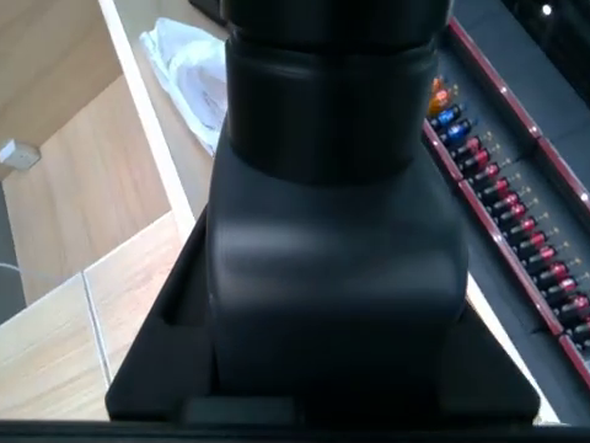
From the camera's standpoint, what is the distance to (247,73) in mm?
59

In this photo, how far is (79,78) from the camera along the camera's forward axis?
112.0cm

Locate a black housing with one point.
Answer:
(327,246)

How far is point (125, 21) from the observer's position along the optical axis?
0.411 m

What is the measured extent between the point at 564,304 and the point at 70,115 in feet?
4.326

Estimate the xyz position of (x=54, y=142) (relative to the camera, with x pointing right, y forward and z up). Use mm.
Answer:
(-769, 1243, 254)

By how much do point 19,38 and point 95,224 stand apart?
0.503 meters

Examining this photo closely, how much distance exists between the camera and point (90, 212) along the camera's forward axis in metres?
1.133

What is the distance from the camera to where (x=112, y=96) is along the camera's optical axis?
1.171 meters

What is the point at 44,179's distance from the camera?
1.233 metres

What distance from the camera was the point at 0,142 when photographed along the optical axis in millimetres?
1188

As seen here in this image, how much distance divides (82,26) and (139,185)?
0.426 m

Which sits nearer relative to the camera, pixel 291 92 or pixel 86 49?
pixel 291 92

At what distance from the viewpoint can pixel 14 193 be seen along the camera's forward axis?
1.282 m

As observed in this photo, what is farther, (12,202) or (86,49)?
(12,202)

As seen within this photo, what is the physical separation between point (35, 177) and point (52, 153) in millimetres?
102

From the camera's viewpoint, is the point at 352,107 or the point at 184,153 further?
the point at 184,153

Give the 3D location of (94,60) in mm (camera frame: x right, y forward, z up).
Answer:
(-564, 1095, 450)
